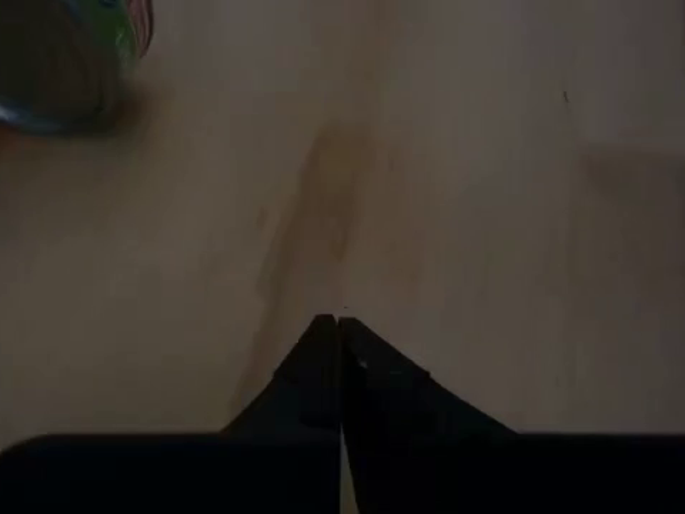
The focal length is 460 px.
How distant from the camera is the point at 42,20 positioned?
0.118 m

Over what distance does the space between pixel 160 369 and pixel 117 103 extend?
10.4 centimetres

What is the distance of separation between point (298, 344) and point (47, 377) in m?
0.085

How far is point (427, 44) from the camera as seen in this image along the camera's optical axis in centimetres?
19.4

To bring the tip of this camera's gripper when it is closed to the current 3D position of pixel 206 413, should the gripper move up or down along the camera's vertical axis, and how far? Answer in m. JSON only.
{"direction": "down", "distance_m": 0.023}

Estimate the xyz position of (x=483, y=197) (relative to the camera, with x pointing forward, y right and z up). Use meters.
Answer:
(0.161, 0.047, 0.020)

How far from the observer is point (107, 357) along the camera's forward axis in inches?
5.01

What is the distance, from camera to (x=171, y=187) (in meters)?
0.154

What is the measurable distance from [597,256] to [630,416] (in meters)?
0.049

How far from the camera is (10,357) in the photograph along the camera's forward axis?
12.5 cm

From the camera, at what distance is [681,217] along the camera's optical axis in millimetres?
163

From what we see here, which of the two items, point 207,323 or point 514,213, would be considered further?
point 514,213

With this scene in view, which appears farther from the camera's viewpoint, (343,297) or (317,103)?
(317,103)

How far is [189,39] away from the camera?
0.187m

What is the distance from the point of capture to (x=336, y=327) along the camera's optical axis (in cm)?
10.0

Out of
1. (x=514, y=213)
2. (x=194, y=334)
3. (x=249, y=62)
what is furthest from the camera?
(x=249, y=62)

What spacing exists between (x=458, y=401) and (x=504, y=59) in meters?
0.166

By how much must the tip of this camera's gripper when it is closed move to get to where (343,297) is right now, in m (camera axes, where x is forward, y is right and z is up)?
(0.032, 0.000, 0.008)

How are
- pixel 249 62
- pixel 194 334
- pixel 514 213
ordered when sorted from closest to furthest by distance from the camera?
pixel 194 334 < pixel 514 213 < pixel 249 62

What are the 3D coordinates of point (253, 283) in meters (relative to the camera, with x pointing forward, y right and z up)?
(0.141, -0.028, -0.008)

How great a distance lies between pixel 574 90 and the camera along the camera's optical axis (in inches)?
7.35

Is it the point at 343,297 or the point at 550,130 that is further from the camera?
the point at 550,130

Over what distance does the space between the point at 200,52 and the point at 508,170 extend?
5.06 inches

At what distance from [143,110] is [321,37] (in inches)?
3.10

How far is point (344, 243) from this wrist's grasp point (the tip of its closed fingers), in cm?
4.7

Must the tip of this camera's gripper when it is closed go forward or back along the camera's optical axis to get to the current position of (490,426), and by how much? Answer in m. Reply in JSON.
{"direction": "back", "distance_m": 0.047}

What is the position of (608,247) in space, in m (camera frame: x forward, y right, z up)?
(0.156, 0.085, 0.003)
